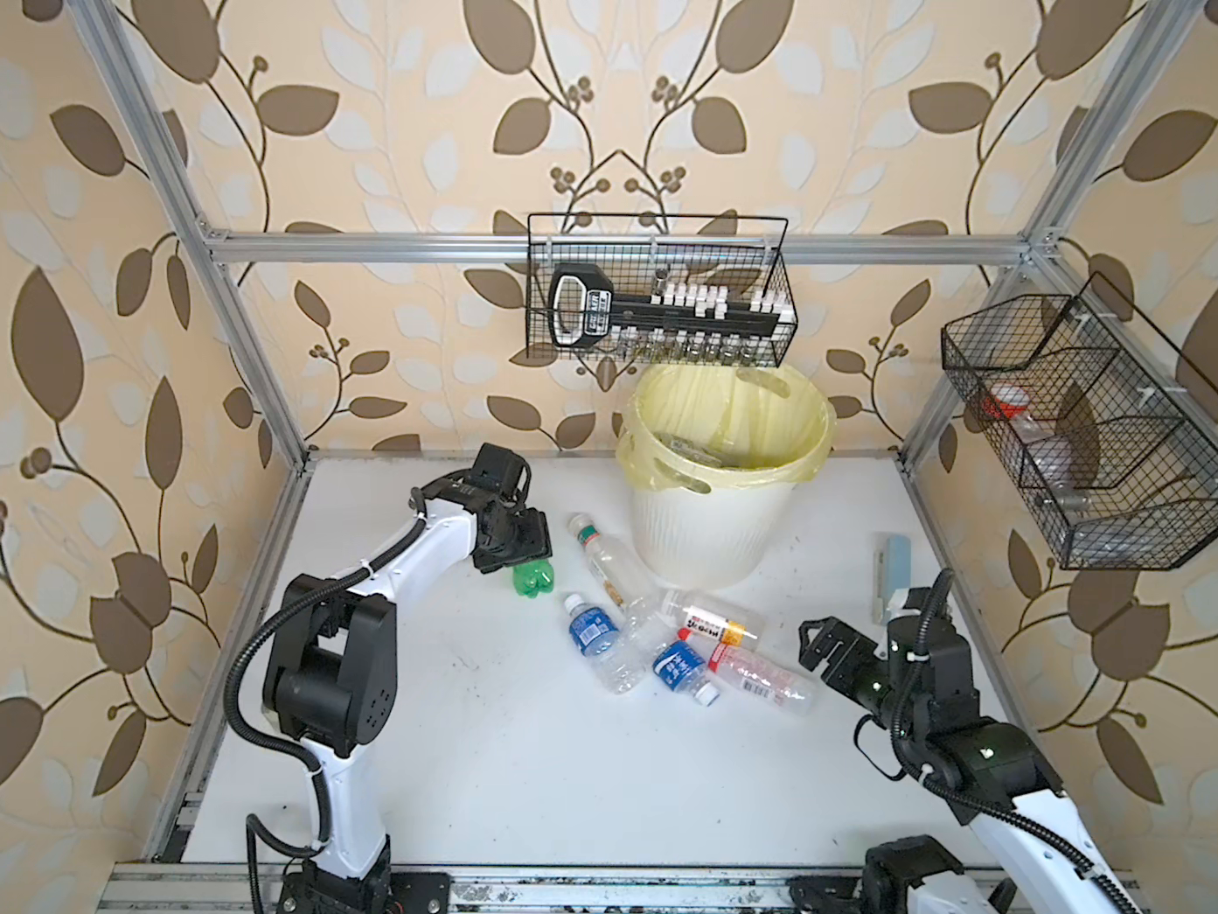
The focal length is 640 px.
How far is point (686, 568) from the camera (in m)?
1.048
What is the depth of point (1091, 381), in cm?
78.8
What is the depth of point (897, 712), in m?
0.584
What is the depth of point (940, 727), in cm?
57.0
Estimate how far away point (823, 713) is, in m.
0.891
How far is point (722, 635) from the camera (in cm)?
93.7
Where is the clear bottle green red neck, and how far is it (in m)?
(631, 588), 1.035 m
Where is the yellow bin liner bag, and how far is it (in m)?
(720, 427), 1.053 m
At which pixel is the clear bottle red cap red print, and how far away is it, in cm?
(758, 677), 88.1 cm
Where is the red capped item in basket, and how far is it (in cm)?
(1005, 401), 81.6 cm
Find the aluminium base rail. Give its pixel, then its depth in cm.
(495, 913), 76.2 cm
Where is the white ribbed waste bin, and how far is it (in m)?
(730, 537), 0.911 m
